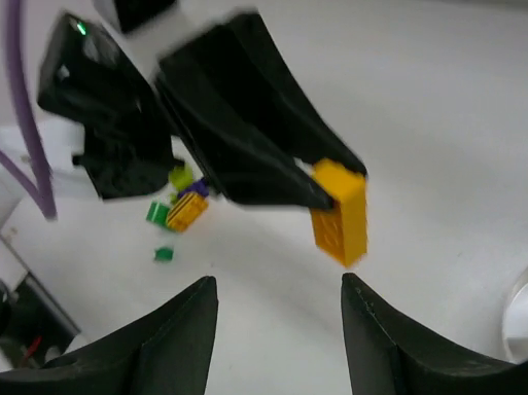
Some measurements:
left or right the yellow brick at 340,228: right
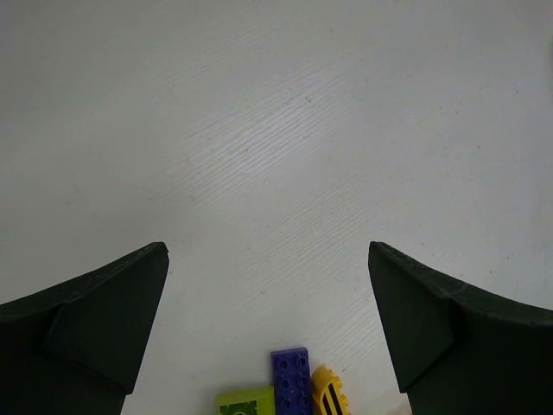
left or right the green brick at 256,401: left
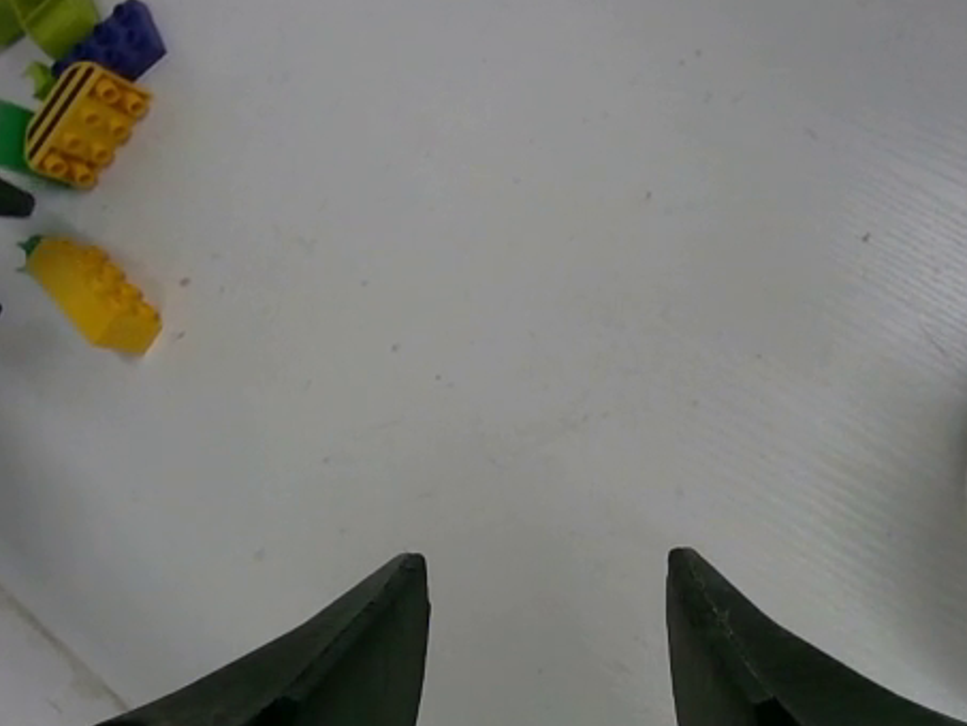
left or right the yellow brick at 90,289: left
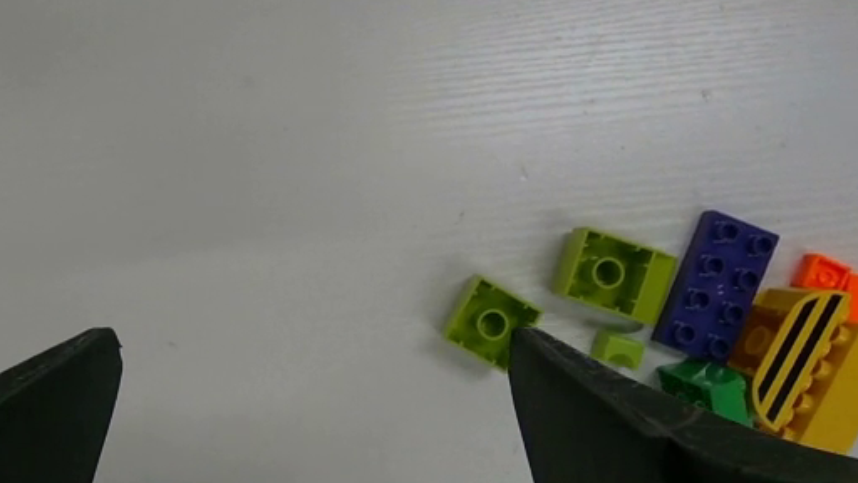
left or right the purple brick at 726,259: right
